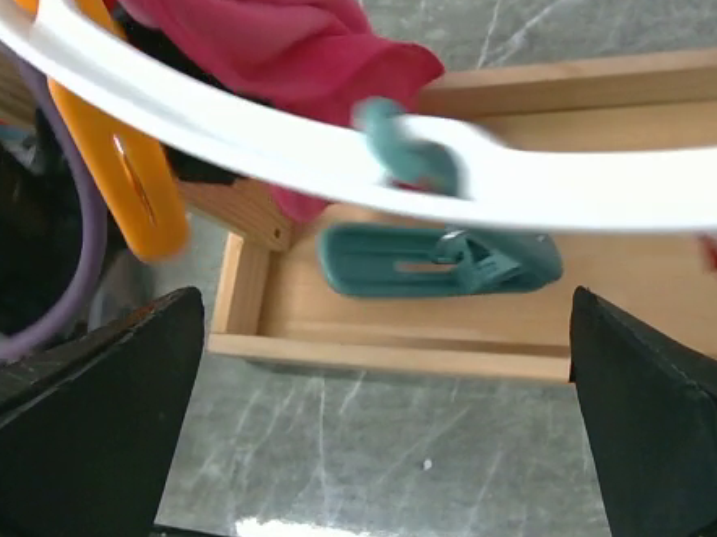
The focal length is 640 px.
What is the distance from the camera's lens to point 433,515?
47.6cm

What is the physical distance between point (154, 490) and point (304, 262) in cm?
44.4

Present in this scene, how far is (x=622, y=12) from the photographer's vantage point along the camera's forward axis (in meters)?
0.508

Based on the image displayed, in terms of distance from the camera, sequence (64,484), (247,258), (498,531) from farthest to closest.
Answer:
(247,258), (498,531), (64,484)

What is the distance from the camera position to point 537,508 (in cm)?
44.7

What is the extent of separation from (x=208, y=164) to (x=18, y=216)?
10.2 cm

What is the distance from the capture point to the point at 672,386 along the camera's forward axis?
3.52 inches

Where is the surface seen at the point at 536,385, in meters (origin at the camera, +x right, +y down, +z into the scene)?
(0.131, 0.086, 0.466)

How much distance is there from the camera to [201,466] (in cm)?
56.9

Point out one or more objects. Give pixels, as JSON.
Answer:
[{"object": "teal clip", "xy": [433, 258]}]

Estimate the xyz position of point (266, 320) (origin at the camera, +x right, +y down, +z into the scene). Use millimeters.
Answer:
(-79, 45, 569)

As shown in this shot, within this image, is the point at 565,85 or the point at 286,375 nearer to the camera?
the point at 565,85

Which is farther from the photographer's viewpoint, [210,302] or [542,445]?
[210,302]

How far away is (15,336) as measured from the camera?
0.283 metres

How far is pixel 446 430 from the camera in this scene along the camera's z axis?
487mm

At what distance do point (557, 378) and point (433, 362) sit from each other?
85mm

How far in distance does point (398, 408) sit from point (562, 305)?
0.492 ft

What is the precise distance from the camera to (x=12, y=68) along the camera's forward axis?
332 mm
